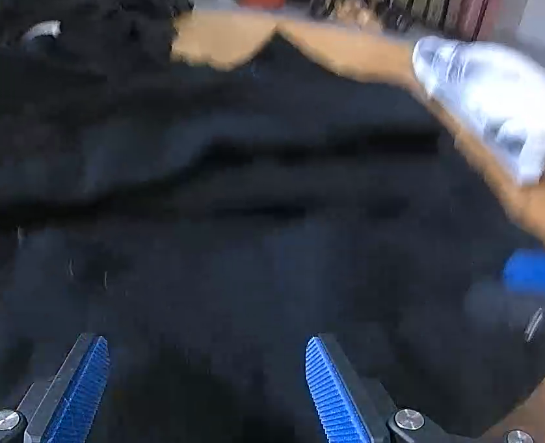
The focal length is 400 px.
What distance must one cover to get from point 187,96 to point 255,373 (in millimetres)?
203

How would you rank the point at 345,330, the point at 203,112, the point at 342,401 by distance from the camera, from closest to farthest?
the point at 342,401
the point at 345,330
the point at 203,112

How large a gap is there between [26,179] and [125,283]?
0.304 ft

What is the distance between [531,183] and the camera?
38.2 centimetres

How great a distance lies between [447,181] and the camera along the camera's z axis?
0.982ft

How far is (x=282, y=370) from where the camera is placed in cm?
18.4

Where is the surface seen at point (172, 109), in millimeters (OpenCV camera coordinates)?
(-70, -81, 275)

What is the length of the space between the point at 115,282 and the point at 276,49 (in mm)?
293

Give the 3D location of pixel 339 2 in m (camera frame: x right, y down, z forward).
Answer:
(0.412, -1.207, 1.994)

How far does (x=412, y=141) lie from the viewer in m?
0.323

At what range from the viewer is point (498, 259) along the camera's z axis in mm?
249

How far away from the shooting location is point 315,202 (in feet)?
0.859

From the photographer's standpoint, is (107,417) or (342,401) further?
(107,417)

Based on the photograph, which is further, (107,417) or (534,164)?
(534,164)

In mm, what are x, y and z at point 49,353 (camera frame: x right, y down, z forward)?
(-103, 62, 161)

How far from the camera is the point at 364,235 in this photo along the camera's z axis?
9.96 inches

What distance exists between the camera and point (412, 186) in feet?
0.950

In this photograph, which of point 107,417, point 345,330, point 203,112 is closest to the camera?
point 107,417

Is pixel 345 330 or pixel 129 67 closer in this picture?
pixel 345 330

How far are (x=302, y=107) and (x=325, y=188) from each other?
0.080m

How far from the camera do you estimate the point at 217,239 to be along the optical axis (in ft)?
0.750

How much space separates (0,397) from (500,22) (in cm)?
315.4

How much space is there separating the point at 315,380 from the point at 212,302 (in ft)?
0.341
